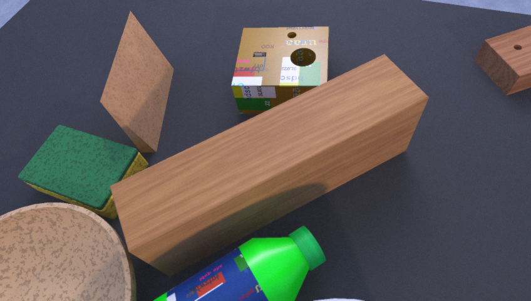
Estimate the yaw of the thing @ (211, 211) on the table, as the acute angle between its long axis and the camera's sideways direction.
27 deg

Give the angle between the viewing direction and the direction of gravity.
32 deg

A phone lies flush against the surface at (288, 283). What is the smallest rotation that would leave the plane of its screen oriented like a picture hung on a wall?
37 deg

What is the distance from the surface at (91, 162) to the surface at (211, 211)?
6.0 inches

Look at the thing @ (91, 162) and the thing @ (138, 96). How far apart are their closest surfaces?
0.3 inches

